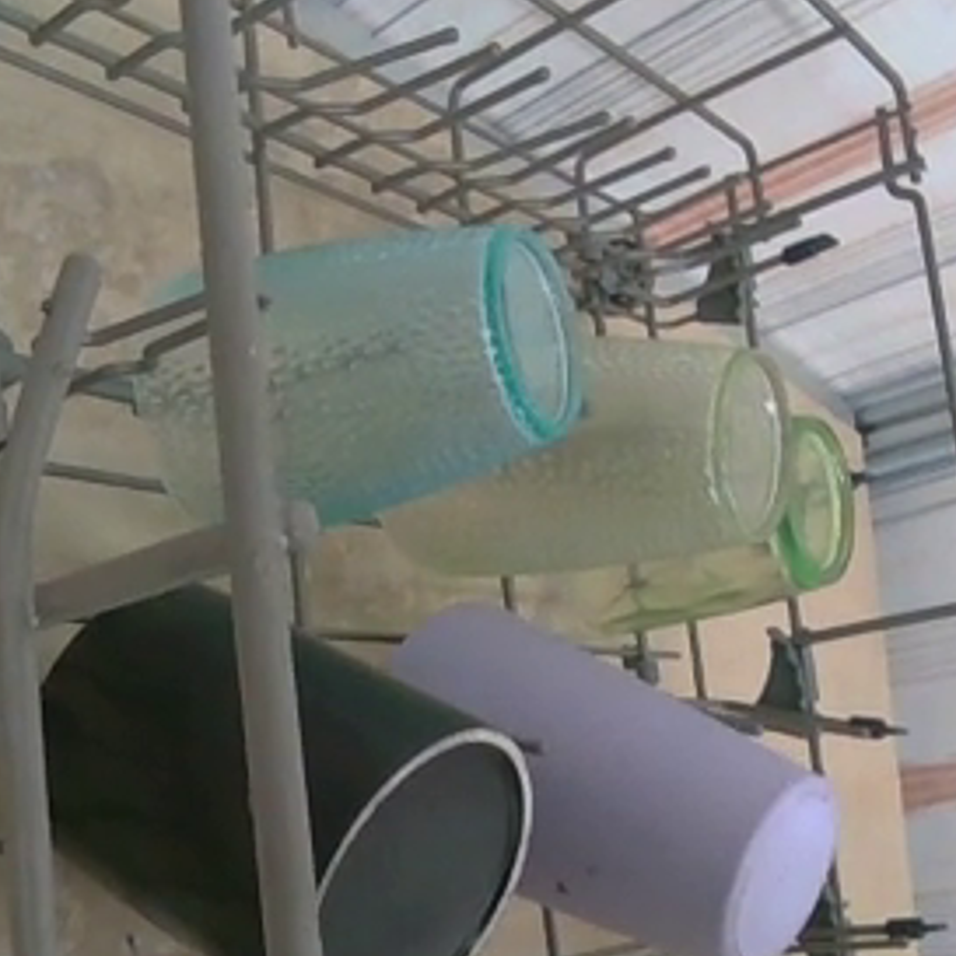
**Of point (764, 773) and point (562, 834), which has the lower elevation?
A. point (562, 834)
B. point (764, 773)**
A

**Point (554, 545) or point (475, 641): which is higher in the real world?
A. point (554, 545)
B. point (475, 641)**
A

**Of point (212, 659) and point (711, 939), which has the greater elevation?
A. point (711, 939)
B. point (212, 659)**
A

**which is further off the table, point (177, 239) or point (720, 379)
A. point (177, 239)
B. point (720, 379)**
B

